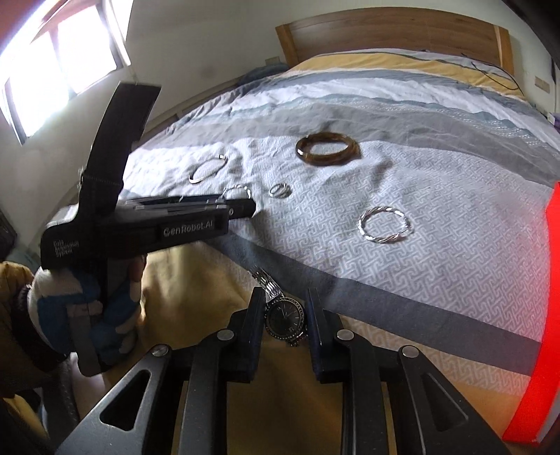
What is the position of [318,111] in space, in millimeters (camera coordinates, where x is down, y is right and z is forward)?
(-234, 61, 346)

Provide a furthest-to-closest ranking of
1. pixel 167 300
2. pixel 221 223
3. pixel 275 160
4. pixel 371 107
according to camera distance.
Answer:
pixel 371 107
pixel 275 160
pixel 167 300
pixel 221 223

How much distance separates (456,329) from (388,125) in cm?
27.6

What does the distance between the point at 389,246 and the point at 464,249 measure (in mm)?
58

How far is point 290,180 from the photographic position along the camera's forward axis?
218 mm

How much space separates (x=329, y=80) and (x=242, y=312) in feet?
2.866

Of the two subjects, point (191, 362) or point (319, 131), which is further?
point (319, 131)

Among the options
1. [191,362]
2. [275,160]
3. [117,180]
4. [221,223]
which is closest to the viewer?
[191,362]

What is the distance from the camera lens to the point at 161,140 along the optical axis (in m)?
0.672

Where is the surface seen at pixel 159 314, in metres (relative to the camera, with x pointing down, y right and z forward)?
(0.060, -0.099, 0.142)

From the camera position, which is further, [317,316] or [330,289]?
[330,289]

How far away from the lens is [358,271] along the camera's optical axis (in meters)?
0.130

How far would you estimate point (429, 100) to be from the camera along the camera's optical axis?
321 mm

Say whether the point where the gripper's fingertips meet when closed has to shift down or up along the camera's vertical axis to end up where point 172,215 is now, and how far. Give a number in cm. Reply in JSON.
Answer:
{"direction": "up", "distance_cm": 4.8}

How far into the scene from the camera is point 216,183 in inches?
10.10

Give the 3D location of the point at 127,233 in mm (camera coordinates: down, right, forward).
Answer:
(-2, -76, 84)

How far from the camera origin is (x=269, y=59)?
1.496 m

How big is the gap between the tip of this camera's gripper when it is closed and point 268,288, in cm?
1.2

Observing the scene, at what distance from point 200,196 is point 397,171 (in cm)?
19.2

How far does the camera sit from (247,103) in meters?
0.653

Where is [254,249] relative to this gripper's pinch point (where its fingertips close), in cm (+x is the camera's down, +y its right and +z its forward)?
(-2.8, -2.5, 4.0)

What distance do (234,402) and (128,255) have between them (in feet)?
0.317

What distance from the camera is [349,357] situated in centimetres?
6.7

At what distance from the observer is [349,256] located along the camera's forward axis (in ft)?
0.457

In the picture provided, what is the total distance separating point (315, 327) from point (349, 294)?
0.045 metres

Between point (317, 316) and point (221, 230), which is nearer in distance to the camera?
point (317, 316)

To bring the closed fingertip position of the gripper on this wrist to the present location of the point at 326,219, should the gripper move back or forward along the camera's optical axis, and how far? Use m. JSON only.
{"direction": "forward", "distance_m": 0.039}
